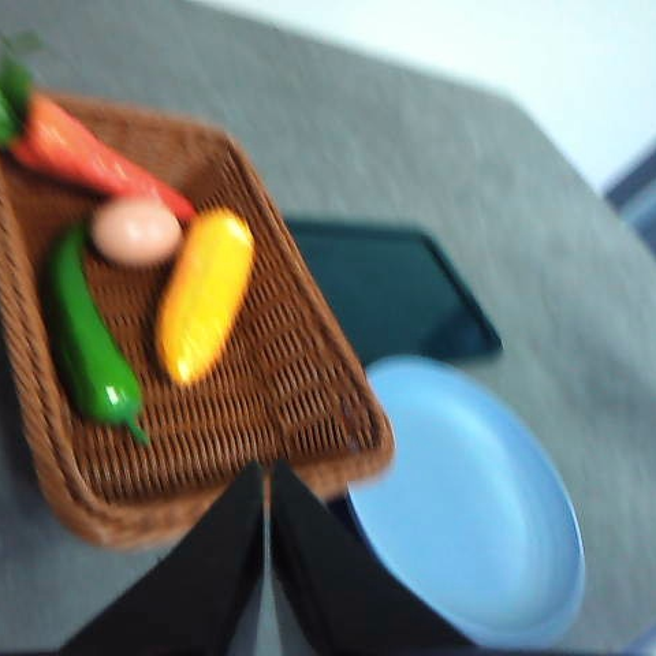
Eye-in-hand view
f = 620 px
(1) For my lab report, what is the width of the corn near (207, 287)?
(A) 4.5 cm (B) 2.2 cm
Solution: (A) 4.5 cm
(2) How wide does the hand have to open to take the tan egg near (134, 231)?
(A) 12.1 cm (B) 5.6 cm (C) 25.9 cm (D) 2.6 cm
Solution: (B) 5.6 cm
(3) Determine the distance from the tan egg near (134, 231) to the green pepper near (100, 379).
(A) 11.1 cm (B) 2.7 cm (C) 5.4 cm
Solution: (A) 11.1 cm
